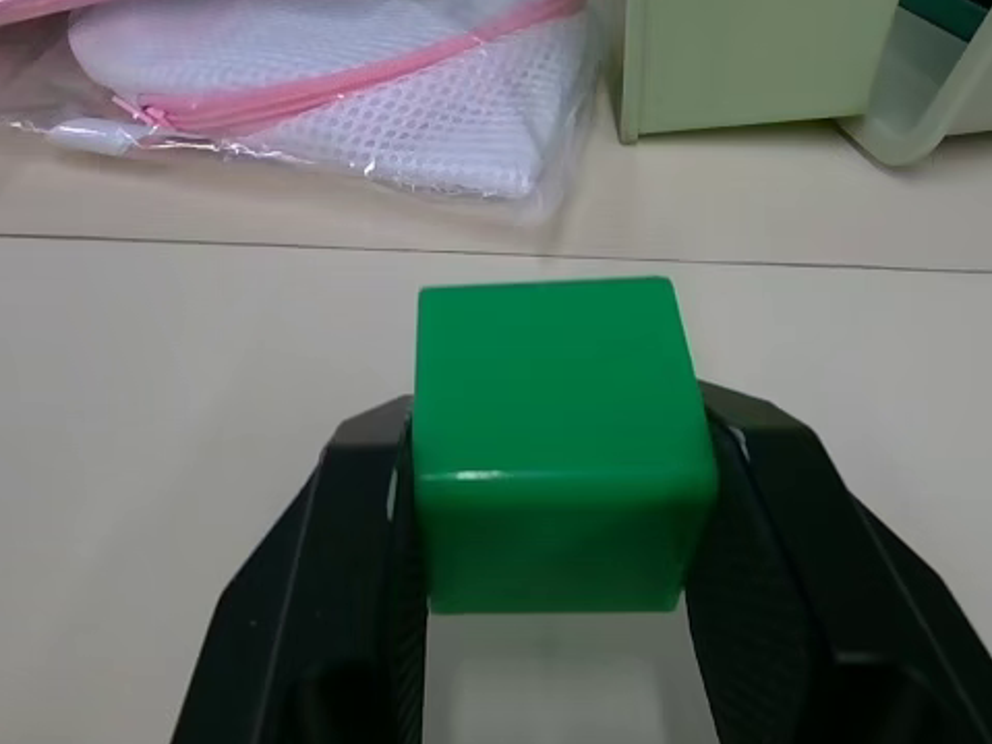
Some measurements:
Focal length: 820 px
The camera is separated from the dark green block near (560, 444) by 7 cm.
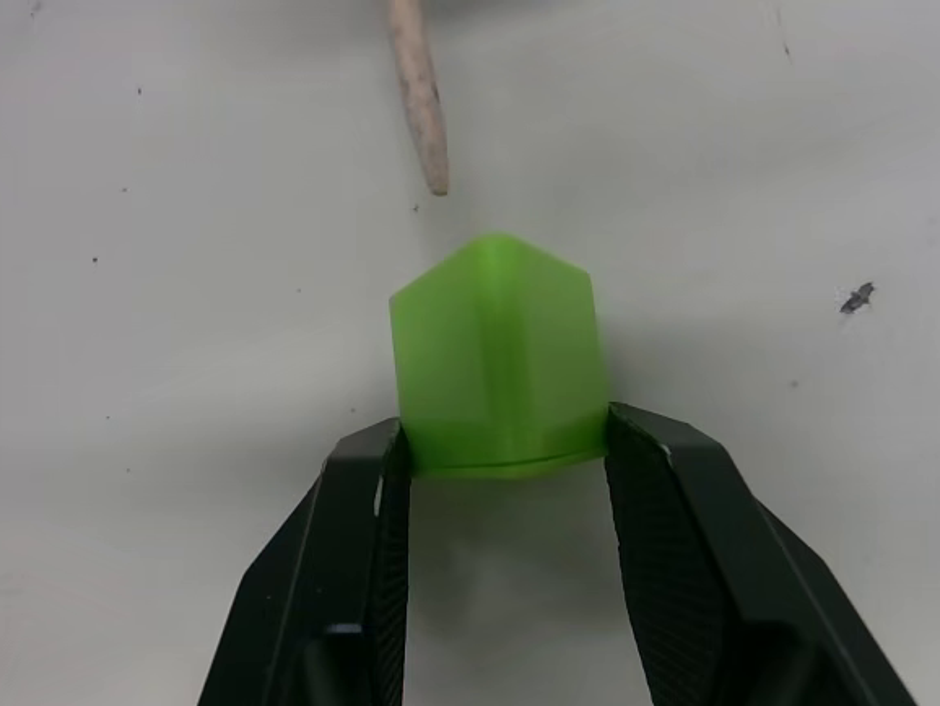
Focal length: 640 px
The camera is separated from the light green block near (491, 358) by 8 cm.
